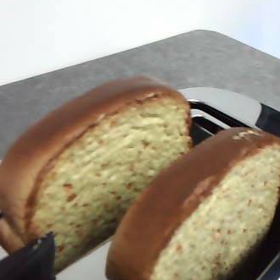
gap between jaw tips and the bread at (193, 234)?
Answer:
11mm
